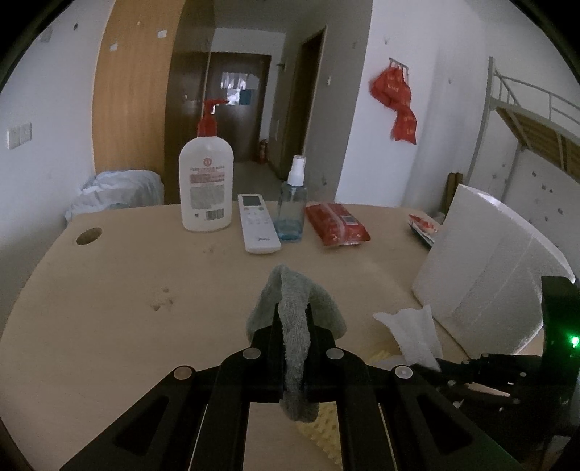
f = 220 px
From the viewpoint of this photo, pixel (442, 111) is 53.1 inches away.
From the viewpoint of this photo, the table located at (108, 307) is 7.0 inches away.
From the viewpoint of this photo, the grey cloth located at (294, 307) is 3.6 inches away.
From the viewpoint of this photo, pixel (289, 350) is 3.0 inches away.
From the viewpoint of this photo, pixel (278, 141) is 114.8 inches away.
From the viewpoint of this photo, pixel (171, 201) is 58.4 inches away.
